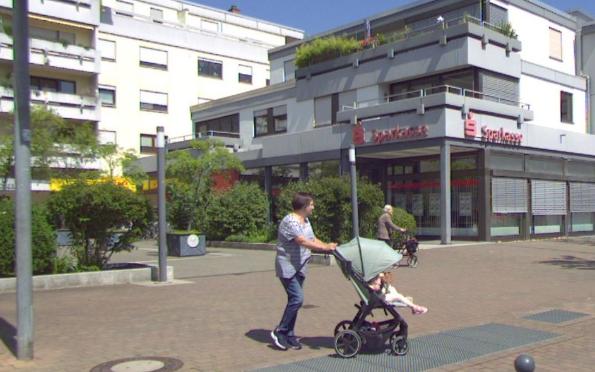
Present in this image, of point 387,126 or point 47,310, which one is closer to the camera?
point 47,310

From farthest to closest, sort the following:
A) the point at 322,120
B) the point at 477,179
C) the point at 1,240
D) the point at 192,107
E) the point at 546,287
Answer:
the point at 192,107
the point at 322,120
the point at 477,179
the point at 1,240
the point at 546,287

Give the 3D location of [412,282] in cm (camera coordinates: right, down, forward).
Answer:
(217, 173, 1155)

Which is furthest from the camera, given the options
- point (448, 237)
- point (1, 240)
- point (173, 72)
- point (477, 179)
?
point (173, 72)

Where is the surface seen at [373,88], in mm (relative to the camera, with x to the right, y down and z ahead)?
(3188, -3884, 25733)

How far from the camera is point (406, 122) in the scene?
2165cm

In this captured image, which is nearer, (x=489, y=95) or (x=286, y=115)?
(x=489, y=95)

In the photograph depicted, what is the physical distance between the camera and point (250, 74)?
46451 mm

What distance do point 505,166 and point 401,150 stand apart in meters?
3.86

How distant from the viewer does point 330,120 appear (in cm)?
2793

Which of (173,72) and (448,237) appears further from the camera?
(173,72)

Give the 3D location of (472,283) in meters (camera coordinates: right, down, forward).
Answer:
(3.24, 1.71, 11.23)

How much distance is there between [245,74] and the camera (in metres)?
50.7

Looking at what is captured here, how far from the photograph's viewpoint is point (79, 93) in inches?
1478

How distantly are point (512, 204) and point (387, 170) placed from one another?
5390 mm

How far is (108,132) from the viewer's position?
3979 cm

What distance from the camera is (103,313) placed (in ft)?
28.2

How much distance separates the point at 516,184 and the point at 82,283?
1618 cm

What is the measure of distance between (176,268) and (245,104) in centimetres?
1794

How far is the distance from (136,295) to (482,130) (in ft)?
48.7

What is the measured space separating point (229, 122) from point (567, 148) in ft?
58.9

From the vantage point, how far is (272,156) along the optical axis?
1090 inches

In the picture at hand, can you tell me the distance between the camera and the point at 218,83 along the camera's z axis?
44.7 metres
